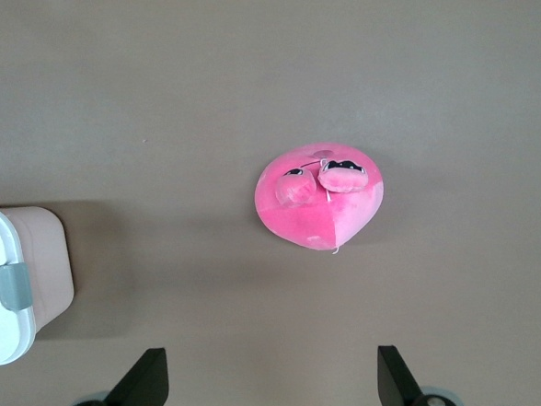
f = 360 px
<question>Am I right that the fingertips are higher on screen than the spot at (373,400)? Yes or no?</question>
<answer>Yes.</answer>
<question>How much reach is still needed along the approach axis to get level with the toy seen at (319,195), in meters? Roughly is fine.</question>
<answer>0.28</answer>
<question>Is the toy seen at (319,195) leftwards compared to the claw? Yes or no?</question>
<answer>No.</answer>
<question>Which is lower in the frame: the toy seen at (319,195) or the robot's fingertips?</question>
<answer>The robot's fingertips.</answer>
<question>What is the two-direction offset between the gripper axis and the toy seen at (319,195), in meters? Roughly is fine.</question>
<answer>0.04 to the right / 0.06 up</answer>
